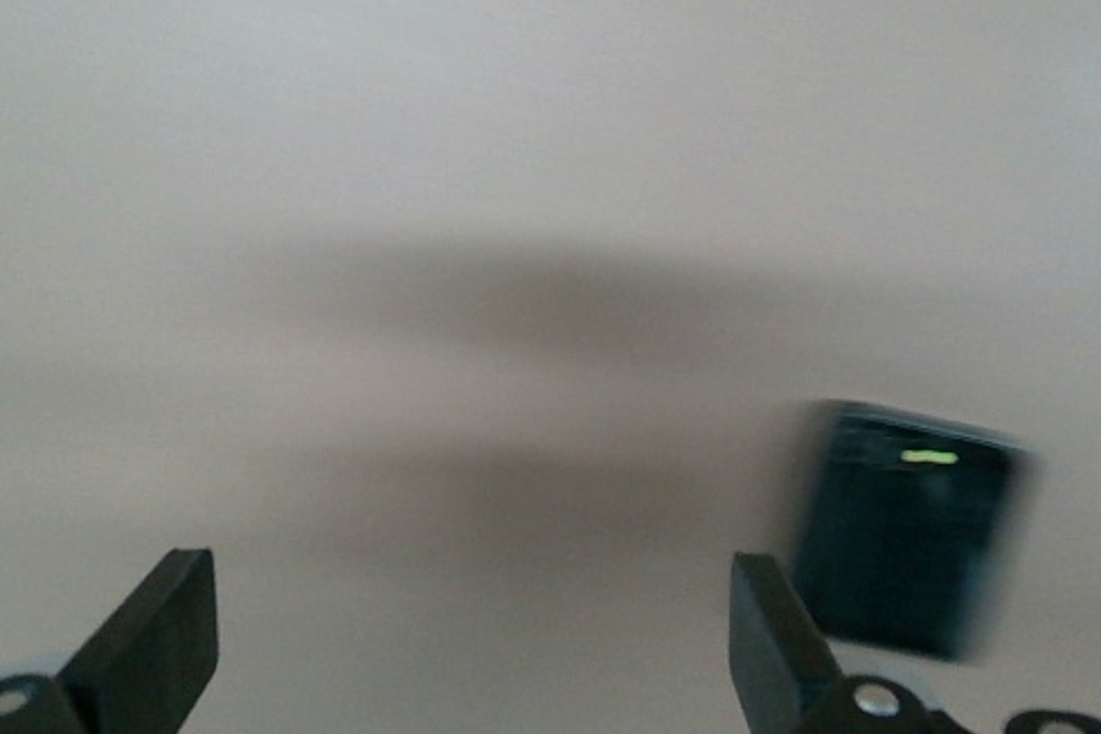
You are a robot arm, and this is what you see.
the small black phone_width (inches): 2.6
